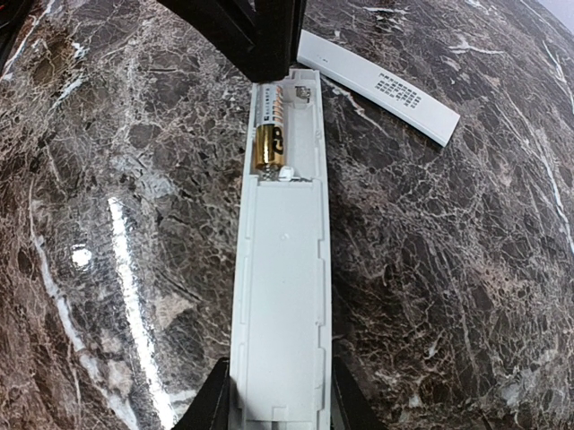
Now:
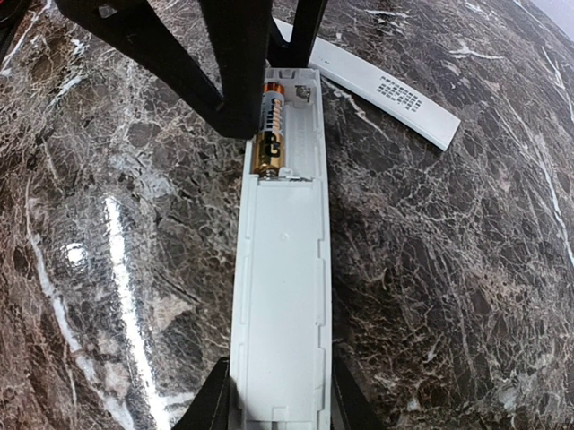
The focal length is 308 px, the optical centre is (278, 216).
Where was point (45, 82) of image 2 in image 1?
[46, 86]
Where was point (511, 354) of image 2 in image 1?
[514, 350]
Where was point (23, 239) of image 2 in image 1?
[27, 241]
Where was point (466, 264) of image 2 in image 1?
[467, 260]
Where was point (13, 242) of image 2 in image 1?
[17, 244]
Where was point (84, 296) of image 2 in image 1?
[87, 295]
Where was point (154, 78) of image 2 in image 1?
[154, 79]
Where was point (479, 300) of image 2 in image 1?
[480, 296]
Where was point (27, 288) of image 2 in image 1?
[31, 288]
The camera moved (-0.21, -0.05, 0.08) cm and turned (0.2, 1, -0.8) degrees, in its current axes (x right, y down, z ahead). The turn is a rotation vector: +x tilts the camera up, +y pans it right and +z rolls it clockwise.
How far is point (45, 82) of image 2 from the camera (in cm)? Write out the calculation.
In image 1: (46, 86)
Lens distortion: too large to triangulate
Depth ≈ 15.2 cm
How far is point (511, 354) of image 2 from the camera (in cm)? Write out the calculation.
In image 1: (514, 350)
Lens distortion: too large to triangulate
Depth ≈ 10.1 cm
